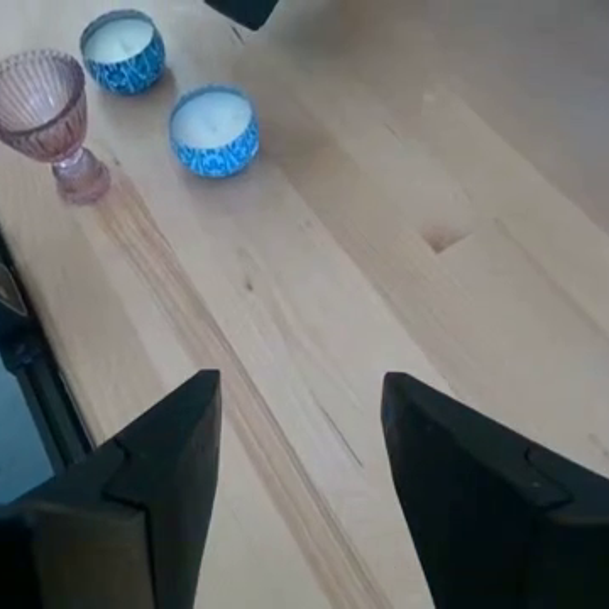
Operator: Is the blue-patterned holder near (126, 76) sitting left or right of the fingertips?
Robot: Left
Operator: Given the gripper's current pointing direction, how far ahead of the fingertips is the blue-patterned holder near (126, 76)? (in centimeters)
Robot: 34.6 cm
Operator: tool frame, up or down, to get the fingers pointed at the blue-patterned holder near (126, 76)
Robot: Up
